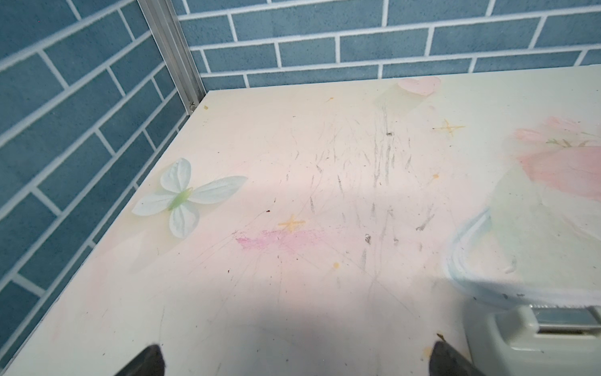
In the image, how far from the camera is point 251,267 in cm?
21.3

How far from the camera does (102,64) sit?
324mm

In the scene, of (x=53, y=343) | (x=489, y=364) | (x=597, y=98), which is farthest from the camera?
(x=597, y=98)

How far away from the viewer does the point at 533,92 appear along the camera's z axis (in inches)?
12.61

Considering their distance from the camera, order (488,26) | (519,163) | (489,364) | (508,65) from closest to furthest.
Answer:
(489,364)
(519,163)
(488,26)
(508,65)

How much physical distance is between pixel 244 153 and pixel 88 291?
0.620 ft

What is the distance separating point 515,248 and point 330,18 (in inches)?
13.59

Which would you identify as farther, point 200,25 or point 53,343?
point 200,25

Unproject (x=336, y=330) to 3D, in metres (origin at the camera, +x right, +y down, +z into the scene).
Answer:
(0.023, 0.087, 0.173)

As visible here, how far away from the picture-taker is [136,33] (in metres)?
0.377

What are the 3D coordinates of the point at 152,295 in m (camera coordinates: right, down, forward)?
(-0.117, 0.079, 0.207)

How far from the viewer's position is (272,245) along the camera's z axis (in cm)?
22.4

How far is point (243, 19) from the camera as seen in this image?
40.7 cm

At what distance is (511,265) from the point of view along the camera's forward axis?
0.187 m

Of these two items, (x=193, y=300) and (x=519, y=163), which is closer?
(x=193, y=300)

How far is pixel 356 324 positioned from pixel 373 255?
0.051m

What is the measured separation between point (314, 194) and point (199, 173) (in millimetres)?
137

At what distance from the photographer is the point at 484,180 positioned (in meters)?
0.242

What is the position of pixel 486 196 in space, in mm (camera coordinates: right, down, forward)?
(156, 8, 230)

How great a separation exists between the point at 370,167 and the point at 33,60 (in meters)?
0.337

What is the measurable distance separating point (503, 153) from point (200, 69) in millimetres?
453

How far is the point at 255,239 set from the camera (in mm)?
231

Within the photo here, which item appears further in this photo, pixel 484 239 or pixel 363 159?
pixel 363 159
